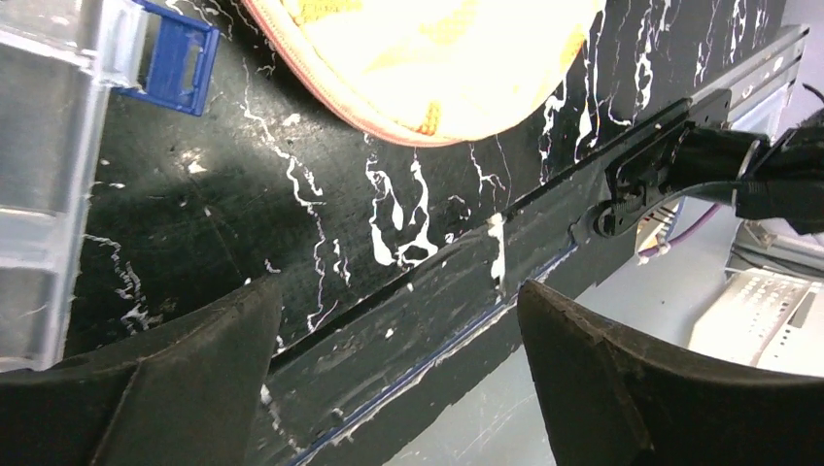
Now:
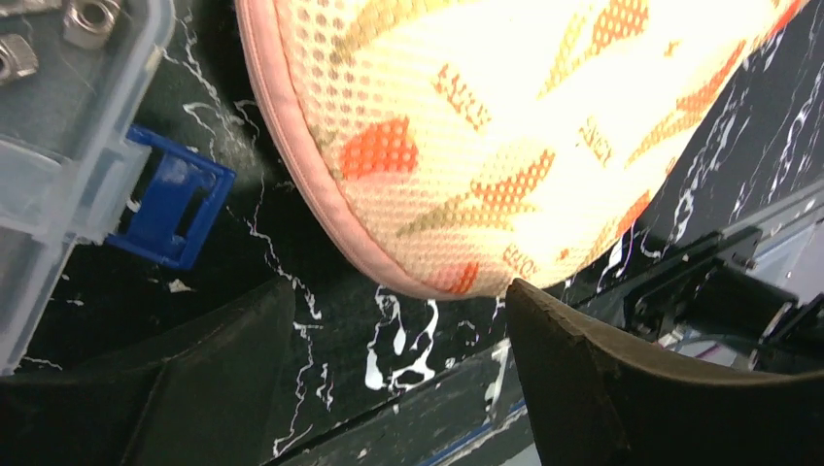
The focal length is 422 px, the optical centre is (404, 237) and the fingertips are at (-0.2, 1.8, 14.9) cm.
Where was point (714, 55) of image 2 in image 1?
out of view
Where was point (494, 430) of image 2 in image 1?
[506, 306]
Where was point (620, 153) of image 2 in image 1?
out of view
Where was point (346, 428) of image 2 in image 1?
[369, 307]
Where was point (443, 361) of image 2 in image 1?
[443, 236]
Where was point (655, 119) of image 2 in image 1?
out of view
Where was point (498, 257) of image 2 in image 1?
[457, 93]
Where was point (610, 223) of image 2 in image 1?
[552, 57]
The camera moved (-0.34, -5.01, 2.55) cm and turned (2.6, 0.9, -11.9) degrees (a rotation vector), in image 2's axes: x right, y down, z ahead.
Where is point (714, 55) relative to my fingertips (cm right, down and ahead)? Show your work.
Match in image 1: out of view, so can't triangulate
Depth ≈ 13.7 cm
Right of the camera ≈ 10.3 cm
Down from the camera ≈ -6.0 cm
Offset = (right, down, depth) − fingertips = (10.3, -6.0, 13.7) − (-0.2, 1.8, 14.9) = (10.5, -7.8, -1.2) cm
Between the fingers? no
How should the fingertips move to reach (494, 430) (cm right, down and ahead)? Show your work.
Match in image 1: (506, 306)
Lens distortion: small
Corrected for the turn = (506, 306) rotated by (-2.6, -0.9, 11.9) degrees = (482, 344)
Disparity in y = 344 − 430 = -86 px
Pixels from centre = 344 − 237 = 107 px
Depth = (focal length × move down − pixels from centre × move ahead) / disparity = (422 × (-5.01) − 107 × 2.55) / (-86) = (-2114.22 − 272.85) / (-86) = -2387.07 / (-86) = 27.8 cm
Right of the camera = (x − centre x) × depth / focal length = (494 − 404) × 27.8 / 422 = 5.9 cm
Down from the camera = (y − centre y) × depth / focal length = (430 − 237) × 27.8 / 422 = 12.7 cm
Offset = (right, down, depth) − fingertips = (5.9, 12.7, 27.8) − (-0.2, 1.8, 14.9) = (6.1, 10.9, 12.9) cm
Between the fingers? no
